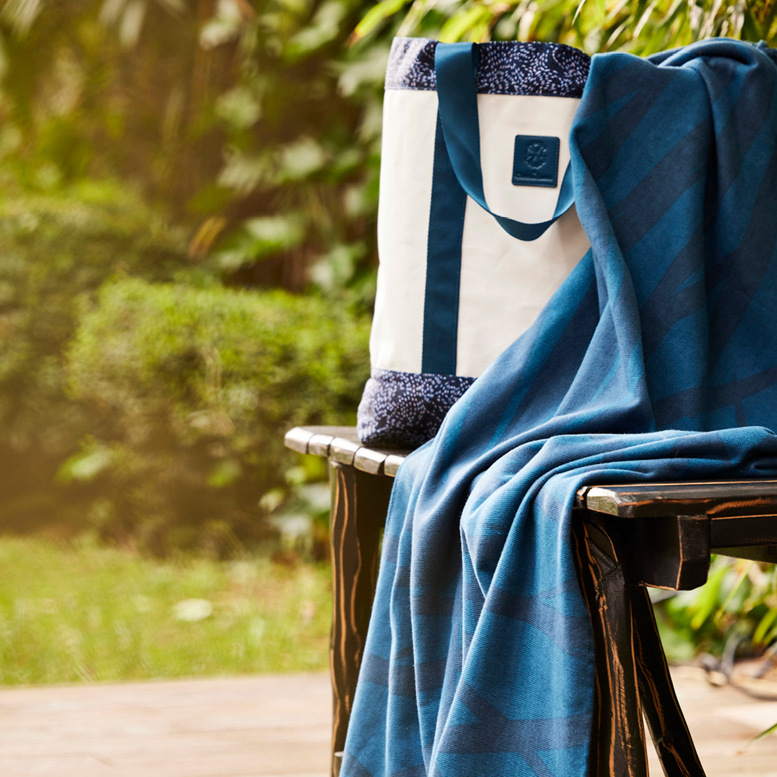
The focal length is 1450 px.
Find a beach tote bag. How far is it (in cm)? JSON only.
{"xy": [466, 218], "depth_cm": 159.5}
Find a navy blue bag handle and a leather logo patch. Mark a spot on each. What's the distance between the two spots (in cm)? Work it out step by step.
Navy blue bag handle: at (468, 134), depth ≈ 157.3 cm
Leather logo patch: at (535, 161), depth ≈ 157.6 cm
Offset in the image plane ≈ 7.8 cm
Depth offset = 157.6 − 157.3 = 0.3 cm
Straight-line distance = √(offset in the image plane² + depth offset²) = √(7.8² + 0.3²) = 7.8 cm
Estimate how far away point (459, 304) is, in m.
1.605
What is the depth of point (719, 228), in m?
1.527
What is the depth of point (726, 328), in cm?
152.2
